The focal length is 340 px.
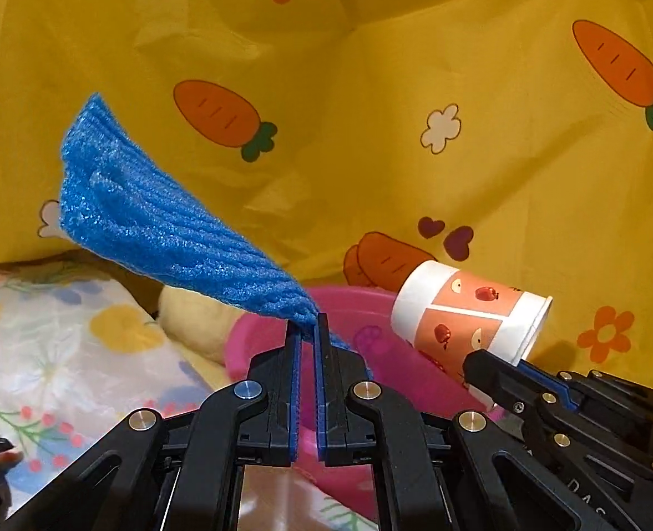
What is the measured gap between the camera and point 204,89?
15.09 inches

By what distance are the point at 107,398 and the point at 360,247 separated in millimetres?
374

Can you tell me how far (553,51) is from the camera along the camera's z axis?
27.7 cm

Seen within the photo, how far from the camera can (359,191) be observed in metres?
0.500

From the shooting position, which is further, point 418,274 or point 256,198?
point 256,198

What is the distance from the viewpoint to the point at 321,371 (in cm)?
9.1

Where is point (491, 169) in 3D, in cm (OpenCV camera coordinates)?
(20.7, -11.5, 37.3)

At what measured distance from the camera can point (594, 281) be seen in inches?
12.79

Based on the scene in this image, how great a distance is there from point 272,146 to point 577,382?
1.578ft

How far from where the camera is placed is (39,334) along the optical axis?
236mm

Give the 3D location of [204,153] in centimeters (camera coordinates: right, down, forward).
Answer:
(-17.1, -15.7, 43.8)

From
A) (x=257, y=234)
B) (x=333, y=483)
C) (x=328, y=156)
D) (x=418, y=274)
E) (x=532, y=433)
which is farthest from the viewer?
(x=257, y=234)

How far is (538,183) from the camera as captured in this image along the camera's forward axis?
35.0 cm

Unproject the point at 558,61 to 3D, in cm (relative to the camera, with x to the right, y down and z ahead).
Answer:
(28.6, -23.6, 27.9)

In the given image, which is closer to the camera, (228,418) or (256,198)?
(228,418)

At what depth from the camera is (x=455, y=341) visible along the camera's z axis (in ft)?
0.539

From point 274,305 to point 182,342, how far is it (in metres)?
0.319

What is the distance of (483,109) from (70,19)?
48.8 cm

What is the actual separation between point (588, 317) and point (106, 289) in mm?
598

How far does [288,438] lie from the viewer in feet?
0.227

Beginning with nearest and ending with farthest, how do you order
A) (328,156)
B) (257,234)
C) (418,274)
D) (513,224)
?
(418,274)
(513,224)
(328,156)
(257,234)

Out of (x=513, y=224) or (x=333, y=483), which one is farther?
(x=513, y=224)

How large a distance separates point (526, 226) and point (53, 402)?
21.13 inches
